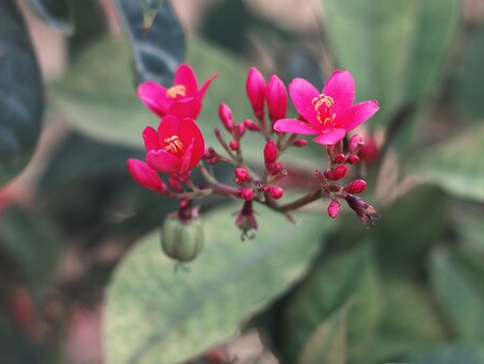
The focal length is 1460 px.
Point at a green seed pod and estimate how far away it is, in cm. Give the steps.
Location: (182, 238)
Edge pixels: (174, 218), (191, 259)
Size in pixels = √((191 - 174)² + (259 - 218)²) = 44 px
Actual size ≈ 1.1 cm
Distance = focal length · actual size / size in pixels = 1460 · 1.1 / 44 = 36.5 cm
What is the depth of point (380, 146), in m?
0.509
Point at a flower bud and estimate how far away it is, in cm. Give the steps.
Location: (256, 91)
Edge pixels: (253, 66), (260, 119)
Size in pixels = √((260 - 253)² + (119 - 66)²) = 53 px
Actual size ≈ 1.4 cm
Distance = focal length · actual size / size in pixels = 1460 · 1.4 / 53 = 38.6 cm
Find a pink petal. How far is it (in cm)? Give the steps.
Location: (304, 98)
Edge pixels: (296, 78), (315, 125)
Size in pixels = √((315 - 296)² + (125 - 78)²) = 51 px
Actual size ≈ 1.3 cm
Distance = focal length · actual size / size in pixels = 1460 · 1.3 / 51 = 37.2 cm
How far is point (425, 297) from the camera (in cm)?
48.8
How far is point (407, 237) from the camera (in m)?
0.492
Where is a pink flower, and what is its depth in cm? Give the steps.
Location: (326, 109)
Edge pixels: (273, 125), (375, 100)
Size in pixels = √((375 - 273)² + (125 - 100)²) = 105 px
Actual size ≈ 2.6 cm
Distance = focal length · actual size / size in pixels = 1460 · 2.6 / 105 = 36.2 cm
